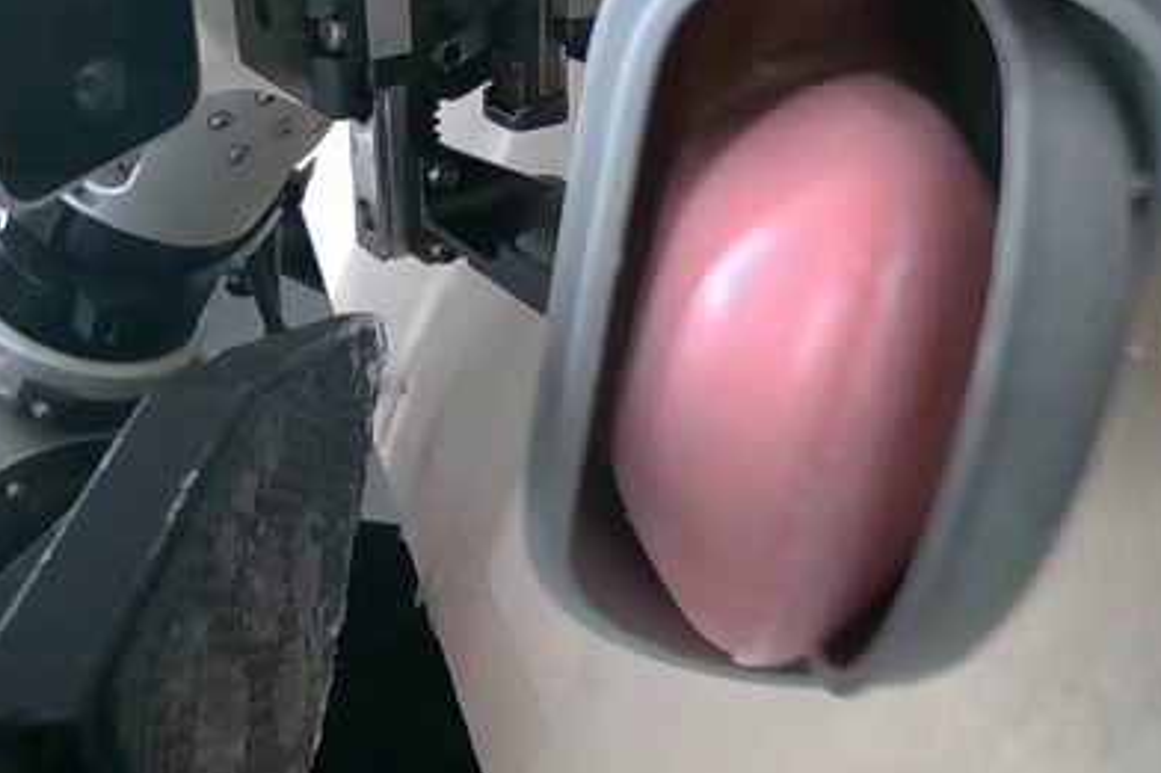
If the frame were rotated by one half-turn, where would the pale grey domed plastic lid sit relative to the pink soap bar, left or right? Left
Suppose the camera were aimed squarely at the pink soap bar. Which way, left or right, should it pan to center the pale grey domed plastic lid? Right
